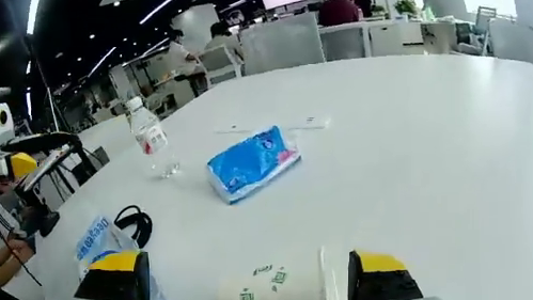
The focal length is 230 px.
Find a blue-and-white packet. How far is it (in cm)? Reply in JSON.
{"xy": [104, 239], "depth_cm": 28.3}
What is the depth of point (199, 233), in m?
0.312
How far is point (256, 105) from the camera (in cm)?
80.8
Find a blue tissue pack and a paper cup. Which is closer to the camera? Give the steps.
Blue tissue pack: at (244, 168), depth ~ 37.8 cm
Paper cup: at (289, 299), depth ~ 14.5 cm
Depths: 14.5 < 37.8
Closer: paper cup
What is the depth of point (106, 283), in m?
0.068
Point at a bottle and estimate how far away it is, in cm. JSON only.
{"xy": [144, 123], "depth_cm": 42.2}
